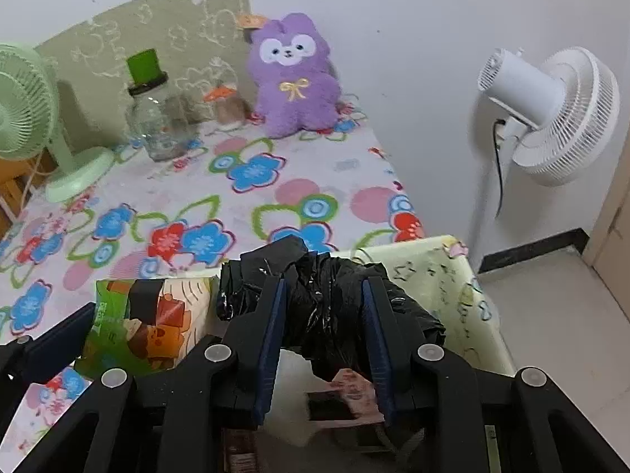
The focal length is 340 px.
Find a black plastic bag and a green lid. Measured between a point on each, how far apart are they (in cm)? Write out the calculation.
Black plastic bag: pixel (323, 318), depth ≈ 12.4 cm
Green lid: pixel (144, 69), depth ≈ 45.6 cm
Offset in the image plane ≈ 37.3 cm
Depth offset = 45.6 - 12.4 = 33.2 cm
Total distance = √(offset in the image plane² + depth offset²) = √(37.3² + 33.2²) = 49.9 cm
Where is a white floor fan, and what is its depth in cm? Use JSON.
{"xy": [562, 104], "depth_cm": 48.7}
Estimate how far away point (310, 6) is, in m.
0.549
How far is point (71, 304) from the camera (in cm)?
30.7
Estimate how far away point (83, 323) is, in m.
0.120
